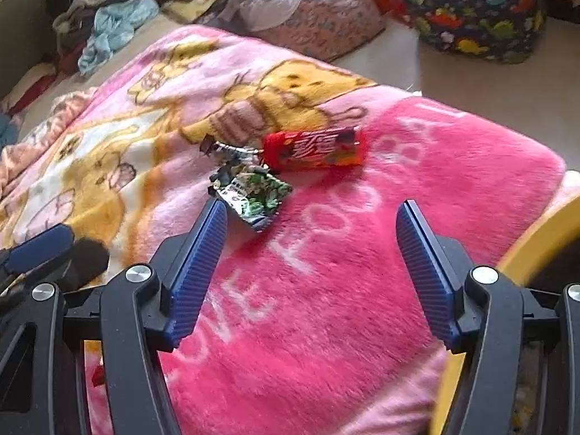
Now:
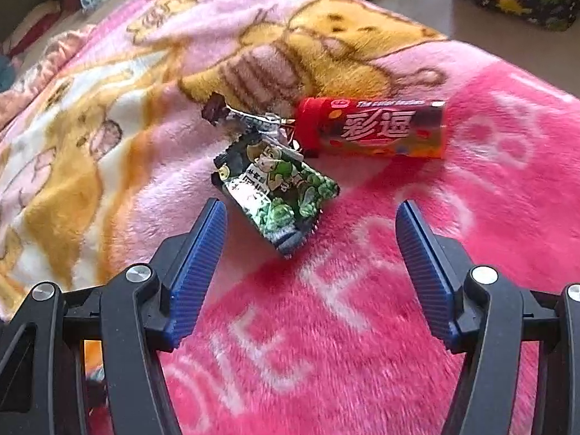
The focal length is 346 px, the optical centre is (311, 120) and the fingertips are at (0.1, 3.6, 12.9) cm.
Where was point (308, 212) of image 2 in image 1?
[272, 205]
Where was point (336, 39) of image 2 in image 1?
[292, 93]
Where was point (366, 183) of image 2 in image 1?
[311, 184]
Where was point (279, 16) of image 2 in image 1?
[253, 78]
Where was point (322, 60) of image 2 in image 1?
[281, 109]
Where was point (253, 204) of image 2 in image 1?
[236, 203]
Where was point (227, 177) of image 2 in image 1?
[218, 187]
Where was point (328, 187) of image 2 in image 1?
[284, 188]
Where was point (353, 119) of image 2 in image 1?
[299, 143]
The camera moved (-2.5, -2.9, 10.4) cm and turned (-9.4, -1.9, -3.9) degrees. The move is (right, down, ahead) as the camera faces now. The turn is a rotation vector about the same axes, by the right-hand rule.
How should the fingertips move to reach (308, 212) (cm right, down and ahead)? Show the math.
Match in image 1: (272, 205)
Lens distortion: small
With the camera's turn undone = (272, 205) rotated by (9.4, 1.9, 3.9) degrees = (281, 144)
Parallax in y = 144 − 212 = -68 px
Pixels from centre = 144 − 120 = 24 px
Depth = (focal length × move down − pixels from centre × move ahead) ÷ parallax = (346 × (-2.9) − 24 × 10.4) ÷ (-68) = (-1003.4 − 249.6) ÷ (-68) = -1253 ÷ (-68) = 18.4 cm
Right of the camera = (x − centre x) × depth ÷ focal length = (308 − 311) × 18.4 ÷ 346 = -0.2 cm
Down from the camera = (y − centre y) × depth ÷ focal length = (212 − 120) × 18.4 ÷ 346 = 4.9 cm
From the fingertips = (right, down, depth) − fingertips = (-0.2, 4.9, 18.4) − (0.1, 3.6, 12.9) = (-0.3, 1.3, 5.5) cm
Between the fingers? no
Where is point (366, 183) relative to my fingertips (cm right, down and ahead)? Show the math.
Match in image 1: (311, 184)
Lens distortion: small
With the camera's turn undone = (311, 184) rotated by (9.4, 1.9, 3.9) degrees = (320, 127)
Parallax in y = 127 − 183 = -56 px
Pixels from centre = 127 − 120 = 7 px
Depth = (focal length × move down − pixels from centre × move ahead) ÷ parallax = (346 × (-2.9) − 7 × 10.4) ÷ (-56) = (-1003.4 − 72.8) ÷ (-56) = -1076.2 ÷ (-56) = 19.2 cm
Right of the camera = (x − centre x) × depth ÷ focal length = (366 − 311) × 19.2 ÷ 346 = 3.1 cm
Down from the camera = (y − centre y) × depth ÷ focal length = (183 − 120) × 19.2 ÷ 346 = 3.5 cm
From the fingertips = (right, down, depth) − fingertips = (3.1, 3.5, 19.2) − (0.1, 3.6, 12.9) = (3.0, -0.1, 6.3) cm
Between the fingers? no
